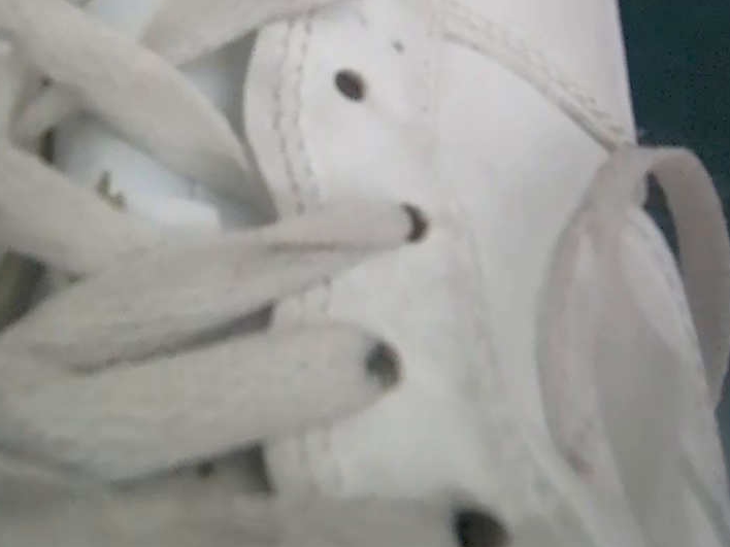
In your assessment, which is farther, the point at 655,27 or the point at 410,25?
the point at 655,27

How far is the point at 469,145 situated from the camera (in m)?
0.082

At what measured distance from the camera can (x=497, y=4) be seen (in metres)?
0.090

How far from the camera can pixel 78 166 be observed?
71 mm

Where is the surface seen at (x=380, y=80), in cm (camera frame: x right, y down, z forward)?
(0.2, -2.0, 7.6)

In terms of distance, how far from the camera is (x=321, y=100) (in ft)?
0.235

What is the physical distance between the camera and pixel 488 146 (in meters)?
0.084

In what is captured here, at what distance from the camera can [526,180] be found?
8.5 centimetres

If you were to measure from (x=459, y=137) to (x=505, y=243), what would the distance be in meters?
0.012

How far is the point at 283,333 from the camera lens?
6.4cm

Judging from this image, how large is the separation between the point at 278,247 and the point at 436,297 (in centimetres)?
1.6

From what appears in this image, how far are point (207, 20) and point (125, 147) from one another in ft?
0.053

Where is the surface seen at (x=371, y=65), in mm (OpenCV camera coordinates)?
(1, -22, 75)

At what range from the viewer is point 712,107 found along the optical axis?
140 mm
